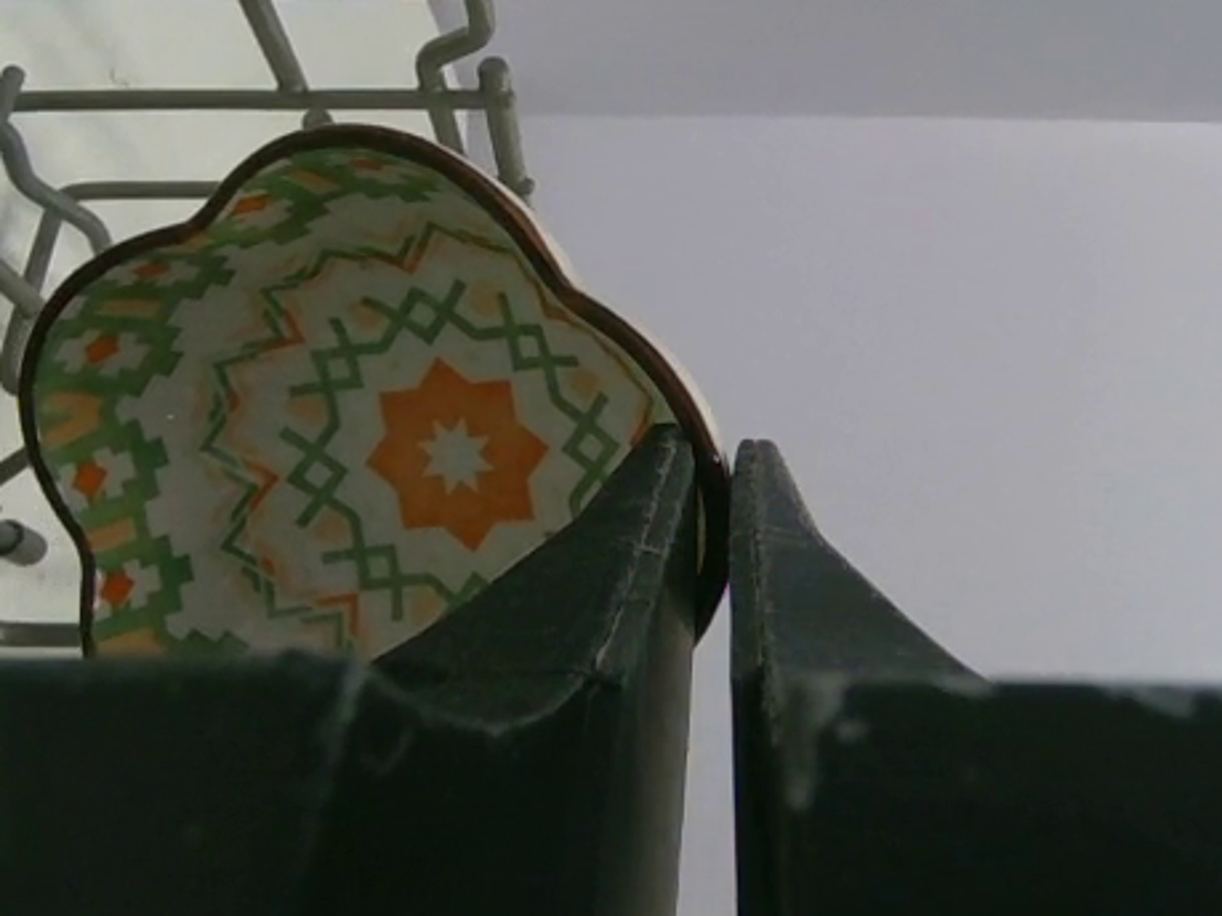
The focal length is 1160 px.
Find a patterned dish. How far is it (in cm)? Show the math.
Position in the image: (342, 400)
Endpoints: (26, 426), (666, 359)
Apparent size = √((666 − 26)² + (426 − 359)²) = 643 px
Actual size ≈ 8.9 cm
Distance from the camera = focal length × actual size / apparent size = 1160 × 8.9 / 643 = 16.1 cm
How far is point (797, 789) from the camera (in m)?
0.031
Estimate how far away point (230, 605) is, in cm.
17.3
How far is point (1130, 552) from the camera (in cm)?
87.4
